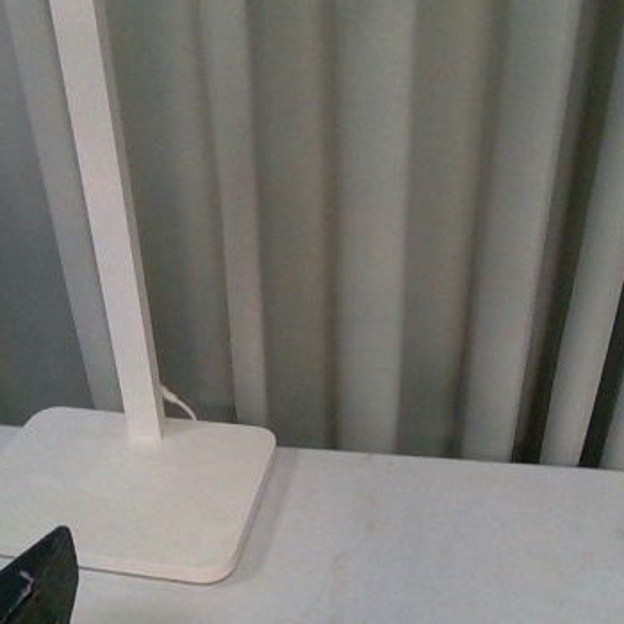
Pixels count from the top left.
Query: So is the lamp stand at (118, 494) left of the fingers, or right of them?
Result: Left
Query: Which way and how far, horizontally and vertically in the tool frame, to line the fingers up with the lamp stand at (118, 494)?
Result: Left by 13.8 cm and down by 25.9 cm
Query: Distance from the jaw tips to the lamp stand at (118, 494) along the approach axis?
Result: 33.3 cm
